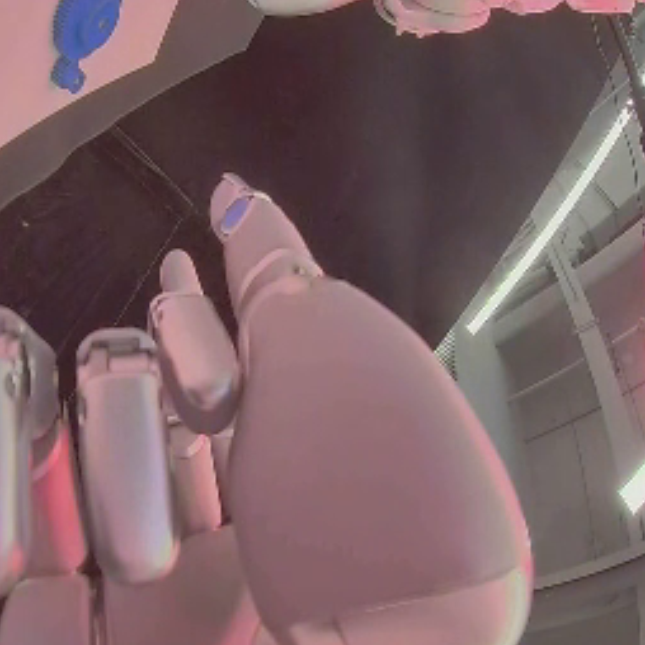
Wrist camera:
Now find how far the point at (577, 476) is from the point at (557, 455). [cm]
Close to 22.7 centimetres.
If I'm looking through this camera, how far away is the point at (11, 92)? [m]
About 0.146 metres from the camera.
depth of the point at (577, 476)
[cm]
209.6 centimetres, roughly.
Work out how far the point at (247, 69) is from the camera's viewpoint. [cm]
Somewhere near 83.8 centimetres.
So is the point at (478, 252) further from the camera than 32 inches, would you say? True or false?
True
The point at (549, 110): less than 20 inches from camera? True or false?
False
